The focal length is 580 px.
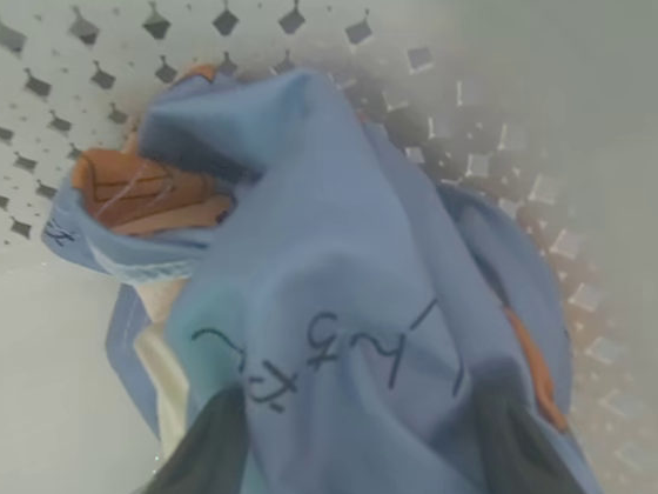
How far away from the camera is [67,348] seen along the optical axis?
8.21 inches

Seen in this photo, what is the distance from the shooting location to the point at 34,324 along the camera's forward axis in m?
0.207

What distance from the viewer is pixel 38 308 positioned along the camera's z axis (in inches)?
8.14

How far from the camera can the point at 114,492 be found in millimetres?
204

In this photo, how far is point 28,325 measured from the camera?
8.13 inches
